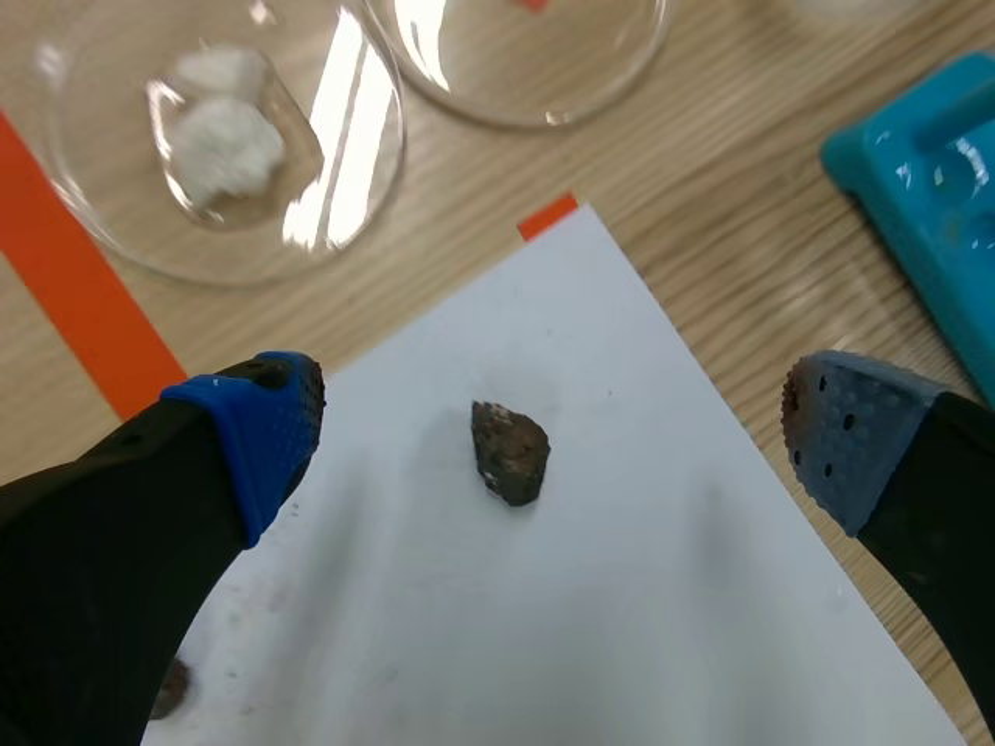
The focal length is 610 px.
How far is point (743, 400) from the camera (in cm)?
17.9
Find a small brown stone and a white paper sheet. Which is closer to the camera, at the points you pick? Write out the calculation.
Small brown stone: at (512, 451), depth ≈ 14.9 cm
White paper sheet: at (622, 623), depth ≈ 16.9 cm
Compare the depths: 14.9 < 16.9
Closer to the camera: small brown stone
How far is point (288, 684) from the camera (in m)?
0.156
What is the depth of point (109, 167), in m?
0.161
